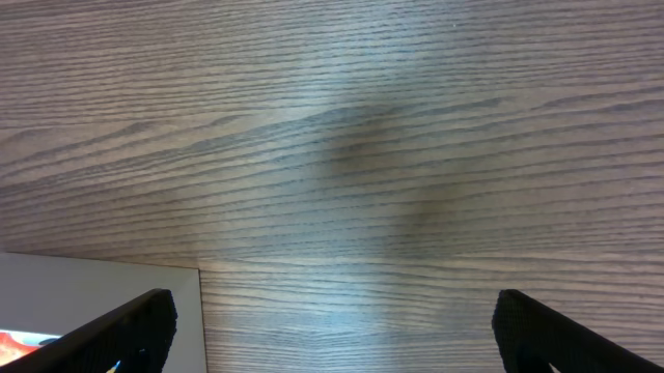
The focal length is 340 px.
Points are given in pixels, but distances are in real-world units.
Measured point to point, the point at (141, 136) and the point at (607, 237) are thirty-seven centimetres apart.
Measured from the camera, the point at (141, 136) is twenty-seven centimetres away.
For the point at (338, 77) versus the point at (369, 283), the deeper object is the point at (369, 283).
